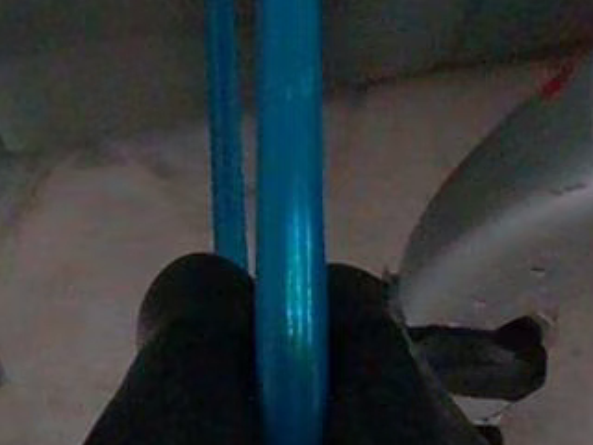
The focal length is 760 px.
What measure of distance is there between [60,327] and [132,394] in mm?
754

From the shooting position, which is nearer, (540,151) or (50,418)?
(540,151)

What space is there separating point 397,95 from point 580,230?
67.3cm

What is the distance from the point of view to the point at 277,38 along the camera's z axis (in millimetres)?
78

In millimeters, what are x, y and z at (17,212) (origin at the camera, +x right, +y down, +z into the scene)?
(-320, -12, 837)

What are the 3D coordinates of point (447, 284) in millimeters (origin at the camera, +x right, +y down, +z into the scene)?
(73, 31, 380)

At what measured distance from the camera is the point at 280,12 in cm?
7.9

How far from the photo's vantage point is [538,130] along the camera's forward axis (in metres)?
0.314

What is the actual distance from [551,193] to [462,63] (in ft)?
2.188

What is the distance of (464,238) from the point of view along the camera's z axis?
351mm

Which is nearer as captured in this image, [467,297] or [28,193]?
[467,297]

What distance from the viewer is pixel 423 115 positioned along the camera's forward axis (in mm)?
945

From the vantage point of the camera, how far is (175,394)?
0.205ft

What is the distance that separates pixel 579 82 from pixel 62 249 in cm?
64.1

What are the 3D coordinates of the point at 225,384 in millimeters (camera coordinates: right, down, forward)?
(-6, 14, 65)

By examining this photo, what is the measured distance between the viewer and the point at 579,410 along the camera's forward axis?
816mm

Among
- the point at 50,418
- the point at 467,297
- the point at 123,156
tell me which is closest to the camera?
the point at 467,297

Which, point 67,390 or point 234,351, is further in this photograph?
point 67,390

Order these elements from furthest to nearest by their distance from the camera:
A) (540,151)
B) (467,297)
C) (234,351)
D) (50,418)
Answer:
(50,418) > (467,297) > (540,151) > (234,351)

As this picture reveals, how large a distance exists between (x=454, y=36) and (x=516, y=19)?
7.2 centimetres

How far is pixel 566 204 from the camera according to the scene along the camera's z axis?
298mm

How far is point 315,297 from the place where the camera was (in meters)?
0.070
